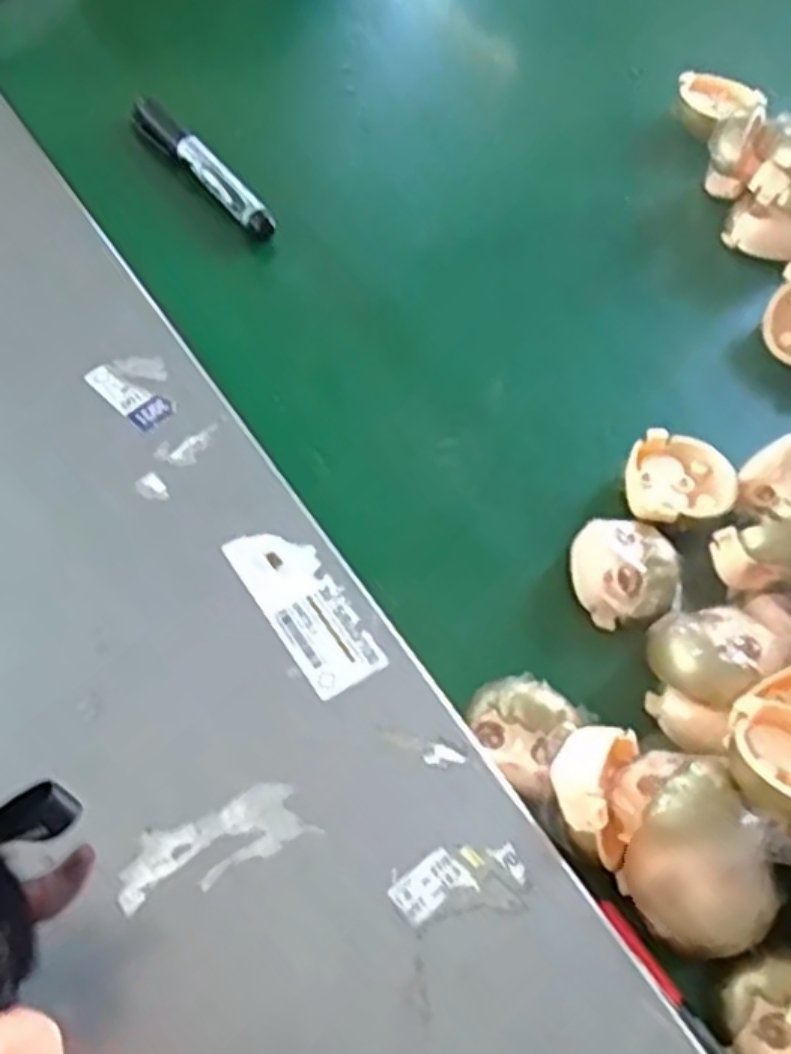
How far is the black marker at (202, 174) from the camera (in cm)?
54.4
